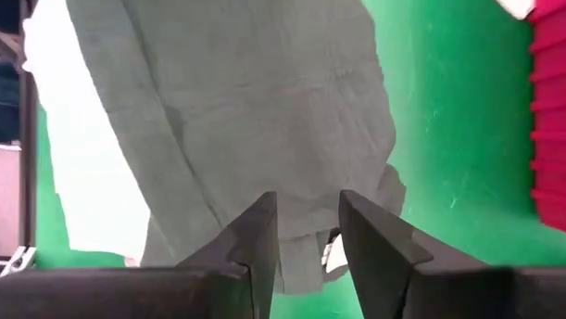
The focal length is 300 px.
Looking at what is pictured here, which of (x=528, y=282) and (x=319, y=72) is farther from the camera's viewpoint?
(x=319, y=72)

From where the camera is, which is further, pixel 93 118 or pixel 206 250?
pixel 93 118

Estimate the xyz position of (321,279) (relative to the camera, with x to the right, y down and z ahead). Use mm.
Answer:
(32, 101, 253)

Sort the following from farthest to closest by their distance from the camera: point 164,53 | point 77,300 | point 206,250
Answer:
point 164,53
point 206,250
point 77,300

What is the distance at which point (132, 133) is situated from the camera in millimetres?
200

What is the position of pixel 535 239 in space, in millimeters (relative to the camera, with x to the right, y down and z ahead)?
(294, 93, 354)

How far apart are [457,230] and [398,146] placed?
0.121 m

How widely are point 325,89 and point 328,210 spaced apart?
0.095 meters

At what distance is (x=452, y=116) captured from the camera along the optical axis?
0.341 meters

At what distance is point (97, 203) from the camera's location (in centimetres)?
24.9

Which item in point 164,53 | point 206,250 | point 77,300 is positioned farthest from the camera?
point 164,53

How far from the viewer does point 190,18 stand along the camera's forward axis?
0.653 ft

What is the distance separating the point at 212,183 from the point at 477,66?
1.040ft

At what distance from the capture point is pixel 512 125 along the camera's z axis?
34.3 cm

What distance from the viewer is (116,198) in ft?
0.799

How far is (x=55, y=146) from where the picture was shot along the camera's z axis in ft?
0.804

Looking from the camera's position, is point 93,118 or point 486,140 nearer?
point 93,118

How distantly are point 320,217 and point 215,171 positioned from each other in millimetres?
91

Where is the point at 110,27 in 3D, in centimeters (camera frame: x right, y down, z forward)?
(-11.4, -8.8, 19.5)

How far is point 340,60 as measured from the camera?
0.751ft

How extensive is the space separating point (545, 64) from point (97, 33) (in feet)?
1.364

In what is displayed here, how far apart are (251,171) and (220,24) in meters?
0.106

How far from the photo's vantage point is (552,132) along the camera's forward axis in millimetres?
311
